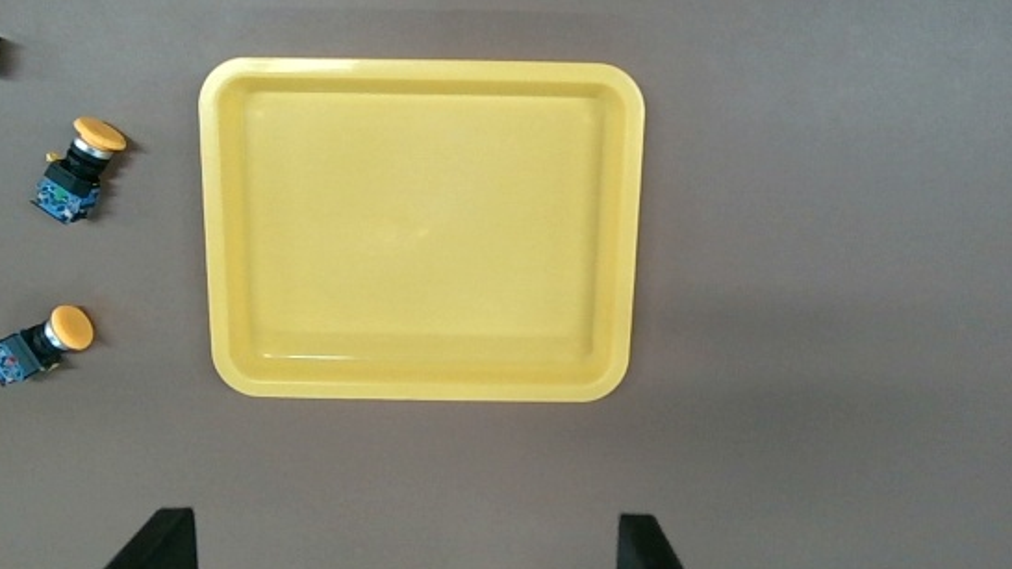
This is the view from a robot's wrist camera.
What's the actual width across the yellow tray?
~0.333 m
